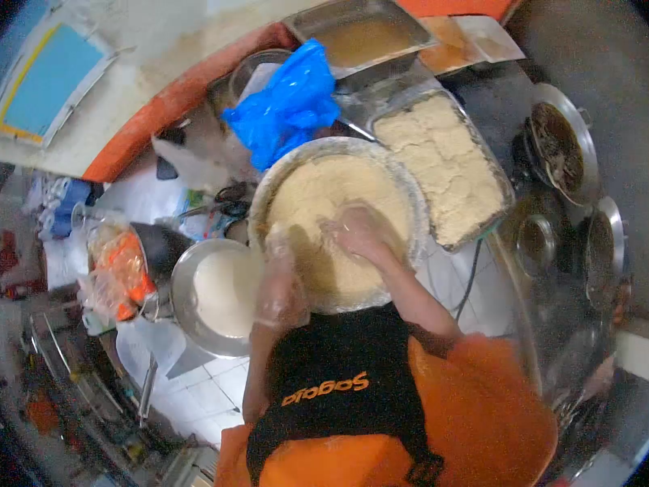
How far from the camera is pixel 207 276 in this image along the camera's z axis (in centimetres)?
55.6

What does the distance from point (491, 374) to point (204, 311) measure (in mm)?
611

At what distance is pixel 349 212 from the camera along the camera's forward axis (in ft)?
1.50

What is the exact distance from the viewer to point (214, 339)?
53.4cm

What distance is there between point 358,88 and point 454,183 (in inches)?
13.97

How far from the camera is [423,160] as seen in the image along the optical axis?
1.657 feet

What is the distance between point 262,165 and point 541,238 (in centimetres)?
102.8

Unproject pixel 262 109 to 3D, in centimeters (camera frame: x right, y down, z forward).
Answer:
(-12.1, -25.9, 42.4)

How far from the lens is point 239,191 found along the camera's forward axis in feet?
1.81

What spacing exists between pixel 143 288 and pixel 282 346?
0.34m

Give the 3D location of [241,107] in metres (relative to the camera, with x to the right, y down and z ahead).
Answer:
(-0.171, -0.276, 0.437)

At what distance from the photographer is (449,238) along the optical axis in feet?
1.74

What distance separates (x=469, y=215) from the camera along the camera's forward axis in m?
0.51

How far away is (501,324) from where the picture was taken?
4.494ft

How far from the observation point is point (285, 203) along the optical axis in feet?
1.62

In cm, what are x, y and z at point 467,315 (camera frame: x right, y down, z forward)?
(96.7, 49.2, 144.9)
